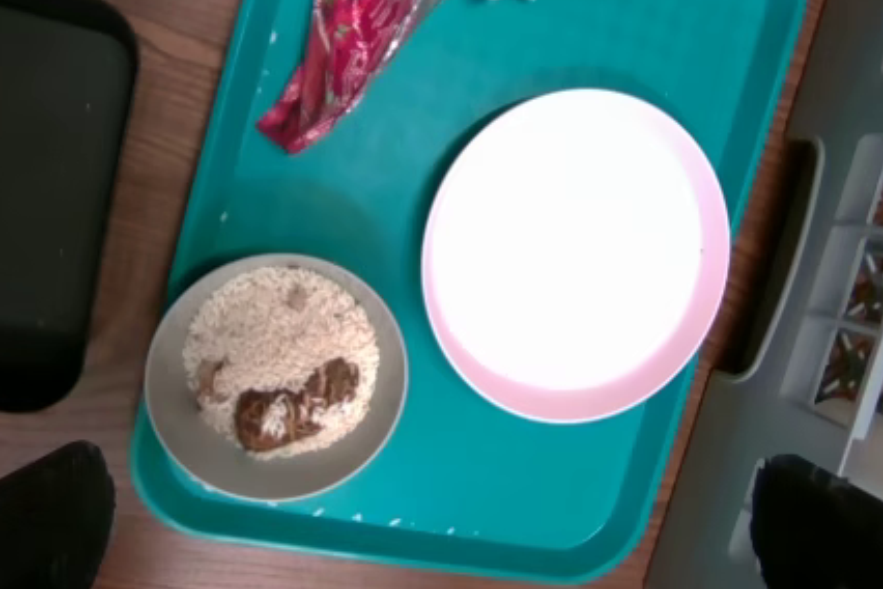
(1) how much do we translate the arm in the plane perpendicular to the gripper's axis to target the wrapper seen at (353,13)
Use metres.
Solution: left by 0.040 meters; up by 0.028 meters
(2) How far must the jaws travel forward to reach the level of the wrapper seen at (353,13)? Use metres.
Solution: 0.275 meters
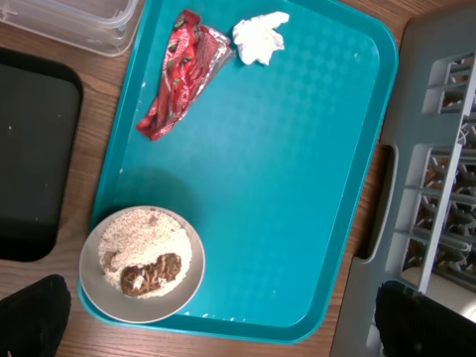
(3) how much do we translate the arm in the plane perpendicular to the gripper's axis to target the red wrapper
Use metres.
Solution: left by 0.043 meters; up by 0.024 meters
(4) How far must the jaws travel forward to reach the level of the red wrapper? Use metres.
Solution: 0.274 meters
